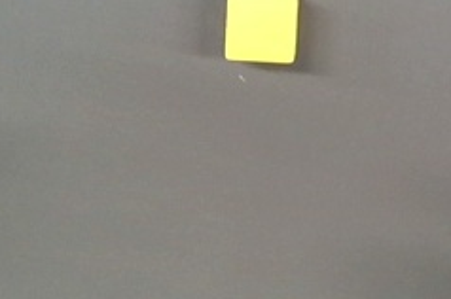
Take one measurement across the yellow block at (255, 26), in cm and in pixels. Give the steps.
Real size: about 5.0 cm
Edges: (226, 25), (296, 29)
Size in the image = sqrt((296 - 226)^2 + (29 - 25)^2) = 70 px
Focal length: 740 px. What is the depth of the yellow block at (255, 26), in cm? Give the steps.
Depth = focal length * real size / size in the image = 740 * 5.0 / 70 = 52.9 cm
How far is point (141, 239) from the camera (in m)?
0.588
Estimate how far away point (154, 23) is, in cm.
56.8
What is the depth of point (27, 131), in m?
0.579
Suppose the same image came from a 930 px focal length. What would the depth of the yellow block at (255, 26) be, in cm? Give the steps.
Depth = focal length * real size / size in the image = 930 * 5.0 / 70 = 66.4 cm
